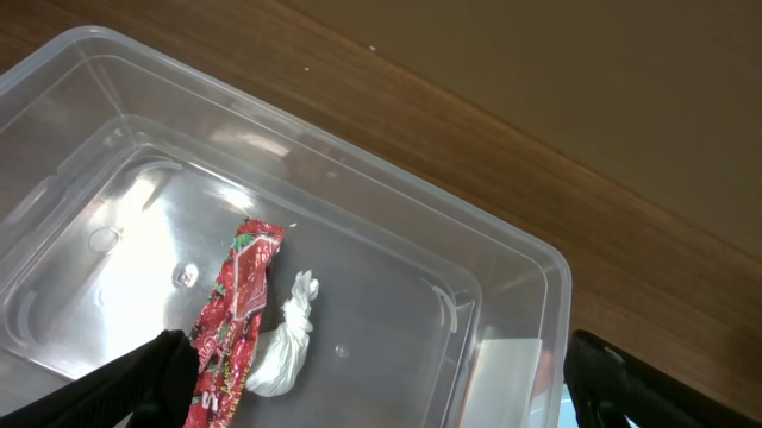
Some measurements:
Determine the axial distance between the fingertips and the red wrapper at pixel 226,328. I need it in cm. For the fingertips to be even with the red wrapper at pixel 226,328, the arm must advance 11.4 cm.
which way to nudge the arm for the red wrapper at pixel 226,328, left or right Relative to the end effector, the red wrapper at pixel 226,328 falls on the left.
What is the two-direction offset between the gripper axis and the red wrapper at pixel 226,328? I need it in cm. To center the red wrapper at pixel 226,328 on the tool axis, the gripper moves 9.7 cm to the left and 9.8 cm down.
